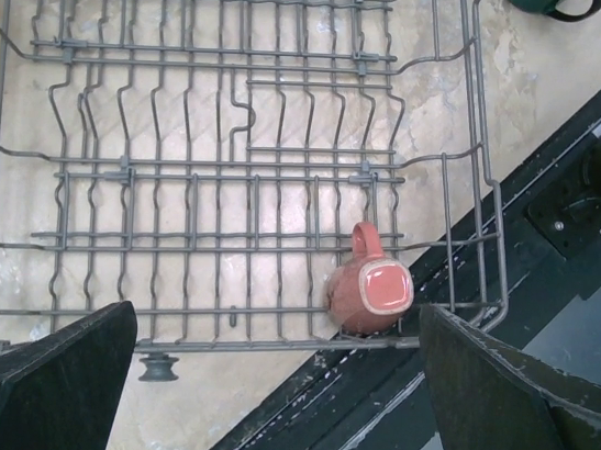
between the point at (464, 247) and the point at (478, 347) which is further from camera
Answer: the point at (464, 247)
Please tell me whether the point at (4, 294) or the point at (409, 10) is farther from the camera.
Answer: the point at (409, 10)
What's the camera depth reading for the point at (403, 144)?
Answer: 493 millimetres
